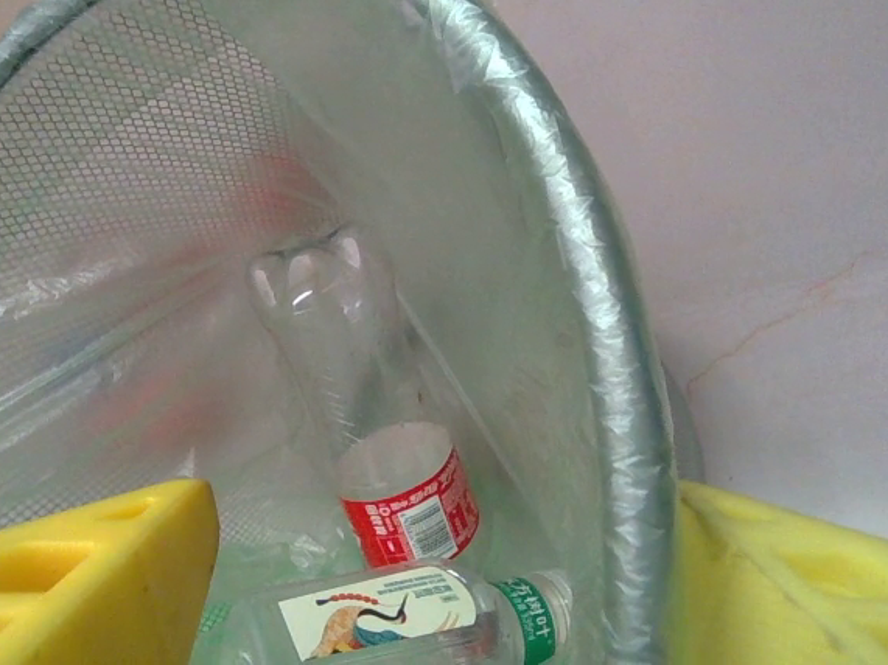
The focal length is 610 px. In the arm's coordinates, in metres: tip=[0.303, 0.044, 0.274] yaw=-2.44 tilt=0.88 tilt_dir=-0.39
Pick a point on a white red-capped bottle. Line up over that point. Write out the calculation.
White red-capped bottle: at (325, 292)
Going straight down, the gripper lands at: (675, 484)
Error right in the picture ≈ -0.113 m
Error up in the picture ≈ 0.080 m
Picture right, in the arm's axes = (cos(yaw), sin(yaw)) = (cos(-2.44), sin(-2.44)) = (-0.764, -0.645)
Picture up, in the arm's axes = (-sin(yaw), cos(yaw)) = (0.645, -0.764)
Move = error right × picture right + error up × picture up = -0.113 × (-0.764, -0.645) + 0.080 × (0.645, -0.764) = (0.138, 0.012) m
Goal = tip + move = (0.303, 0.044) + (0.138, 0.012) = (0.441, 0.056) m
Distance to move = √(0.138² + 0.012²) = 0.139 m
Lined up already (within 0.02 m)? 0.139 ≥ 0.02, so no
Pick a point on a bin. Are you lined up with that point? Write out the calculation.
Bin: at (235, 86)
Going straight down, the gripper lands at: (675, 484)
Error right in the picture ≈ -0.096 m
Error up in the picture ≈ 0.131 m
Picture right, in the arm's axes = (cos(yaw), sin(yaw)) = (cos(-2.44), sin(-2.44)) = (-0.764, -0.645)
Picture up, in the arm's axes = (-sin(yaw), cos(yaw)) = (0.645, -0.764)
Move = error right × picture right + error up × picture up = -0.096 × (-0.764, -0.645) + 0.131 × (0.645, -0.764) = (0.158, -0.038) m
Goal = tip + move = (0.303, 0.044) + (0.158, -0.038) = (0.461, 0.006) m
Distance to move = √(0.158² + (-0.038)²) = 0.163 m
Lined up (within 0.02 m)? 0.163 ≥ 0.02, so no
